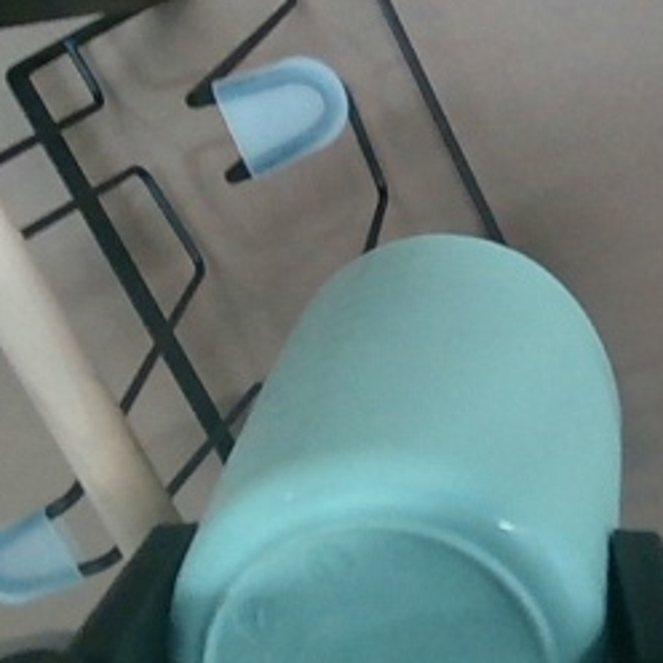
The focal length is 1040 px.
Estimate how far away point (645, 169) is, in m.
0.356
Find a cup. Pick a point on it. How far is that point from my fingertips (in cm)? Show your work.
Where the fingertips would meet: at (411, 578), depth ≈ 16.4 cm
Cup: at (386, 610), depth ≈ 12.4 cm
Ahead = object depth - fingertip depth = 12.4 - 16.4 = -4.0 cm
Right of the fingertips ≈ 0.0 cm
Down from the fingertips ≈ -1.1 cm
Distance = √(ahead² + right² + down²) = √((-4.0)² + 0.0² + (-1.1)²) = 4.1 cm
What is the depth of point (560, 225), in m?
0.363
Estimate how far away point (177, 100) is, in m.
0.361
